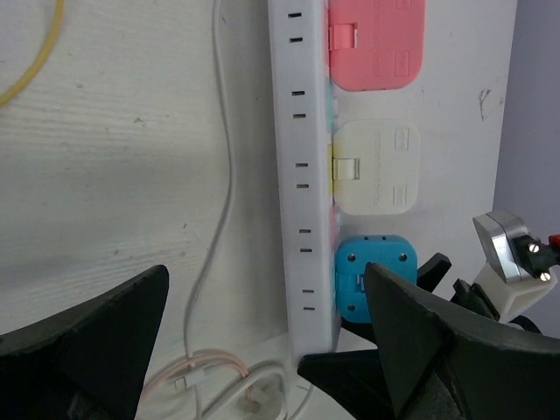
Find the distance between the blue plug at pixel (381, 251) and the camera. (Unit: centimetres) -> It's 24.3 cm away.
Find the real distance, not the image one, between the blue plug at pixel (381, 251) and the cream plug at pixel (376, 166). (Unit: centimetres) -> I get 6.2 cm.
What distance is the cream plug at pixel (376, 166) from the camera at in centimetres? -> Approximately 22.2 cm.
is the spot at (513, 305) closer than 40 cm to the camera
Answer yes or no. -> yes
